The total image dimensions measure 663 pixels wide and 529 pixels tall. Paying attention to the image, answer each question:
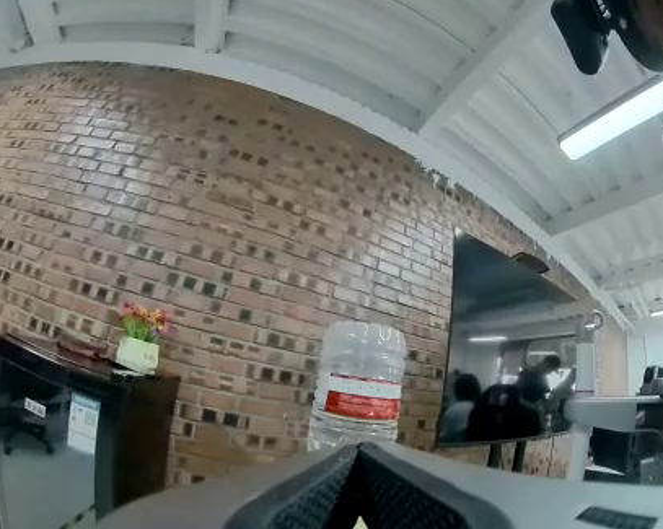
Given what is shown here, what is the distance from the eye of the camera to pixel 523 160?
69.35 inches

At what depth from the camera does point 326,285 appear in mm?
1051

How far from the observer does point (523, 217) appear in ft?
6.35

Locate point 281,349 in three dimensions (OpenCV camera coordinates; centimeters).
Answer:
(-19.9, 31.8, 90.2)

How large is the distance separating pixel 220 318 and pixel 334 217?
2.210ft

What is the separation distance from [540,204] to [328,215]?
7.852ft

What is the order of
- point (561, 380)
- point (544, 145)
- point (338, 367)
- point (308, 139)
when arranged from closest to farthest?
1. point (338, 367)
2. point (561, 380)
3. point (308, 139)
4. point (544, 145)

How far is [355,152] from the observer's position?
1.40 metres

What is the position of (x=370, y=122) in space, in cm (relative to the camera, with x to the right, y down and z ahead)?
(23.4, -94.6, 155.8)

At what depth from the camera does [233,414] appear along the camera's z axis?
767 millimetres

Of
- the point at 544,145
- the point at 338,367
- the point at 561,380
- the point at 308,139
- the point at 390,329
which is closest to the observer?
the point at 338,367

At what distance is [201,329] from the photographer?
84.3cm

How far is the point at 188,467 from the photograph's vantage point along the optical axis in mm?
646

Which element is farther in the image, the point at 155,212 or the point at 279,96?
the point at 279,96

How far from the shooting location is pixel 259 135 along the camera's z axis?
1.23 meters

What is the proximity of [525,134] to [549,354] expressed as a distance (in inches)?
68.81

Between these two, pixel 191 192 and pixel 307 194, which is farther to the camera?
pixel 307 194

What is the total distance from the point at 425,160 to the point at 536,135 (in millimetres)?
1022

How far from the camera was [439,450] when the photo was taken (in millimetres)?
923

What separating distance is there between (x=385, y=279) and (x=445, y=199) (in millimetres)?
813

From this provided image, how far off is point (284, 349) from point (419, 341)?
2.123ft

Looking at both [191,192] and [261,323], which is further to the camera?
[191,192]

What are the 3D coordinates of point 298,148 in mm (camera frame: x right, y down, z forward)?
(-176, -606, 1277)
